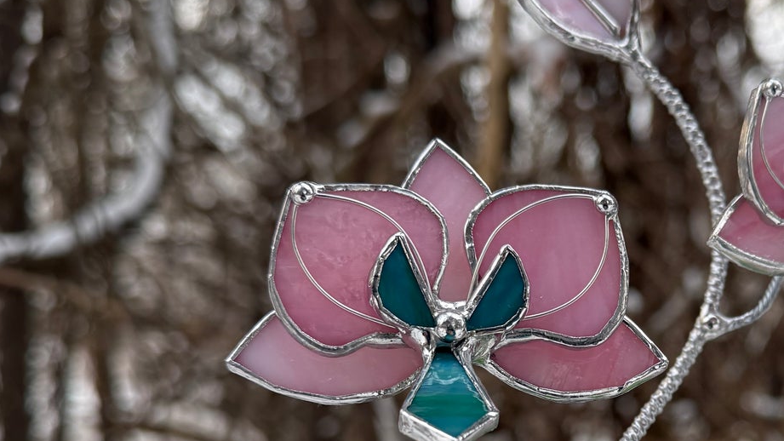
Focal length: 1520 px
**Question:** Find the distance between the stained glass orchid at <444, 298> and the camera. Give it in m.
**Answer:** 0.302

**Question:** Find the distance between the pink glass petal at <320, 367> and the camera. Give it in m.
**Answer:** 0.300

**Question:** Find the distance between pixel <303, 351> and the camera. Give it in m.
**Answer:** 0.299

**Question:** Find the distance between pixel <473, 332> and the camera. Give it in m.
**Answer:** 0.292

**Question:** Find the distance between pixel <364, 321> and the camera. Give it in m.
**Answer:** 0.293

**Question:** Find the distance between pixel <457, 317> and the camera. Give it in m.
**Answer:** 0.291

